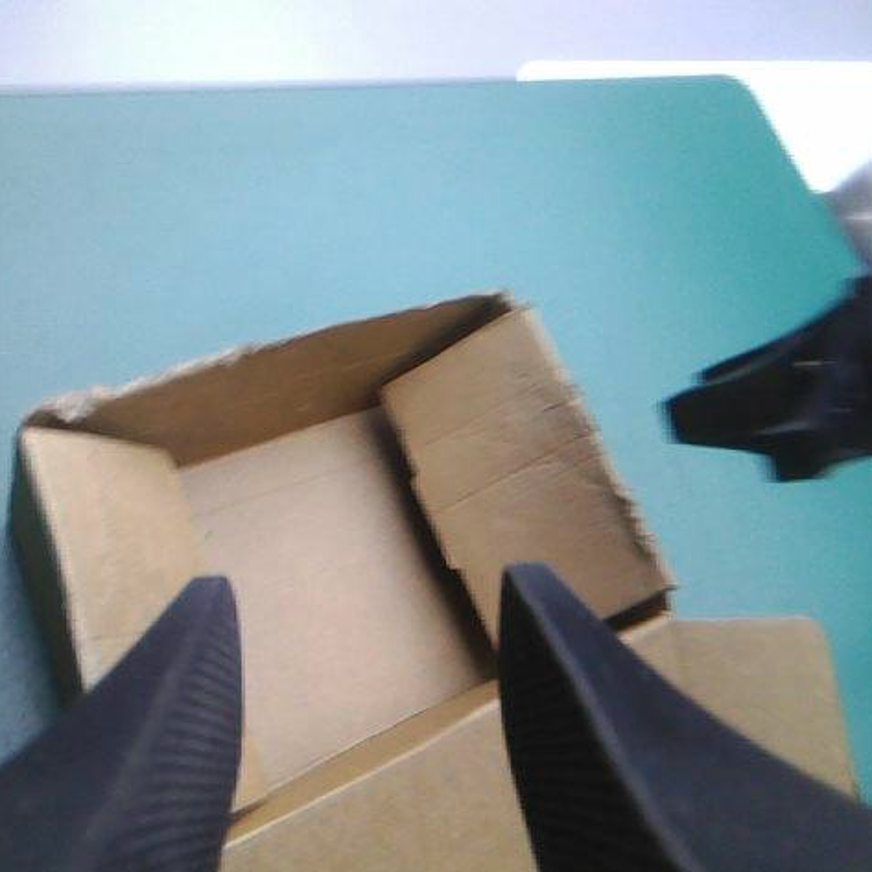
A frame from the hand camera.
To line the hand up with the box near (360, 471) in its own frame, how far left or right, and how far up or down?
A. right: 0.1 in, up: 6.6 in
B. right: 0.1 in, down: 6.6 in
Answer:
B. right: 0.1 in, down: 6.6 in
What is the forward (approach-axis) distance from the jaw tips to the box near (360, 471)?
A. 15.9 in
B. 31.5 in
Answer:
A. 15.9 in
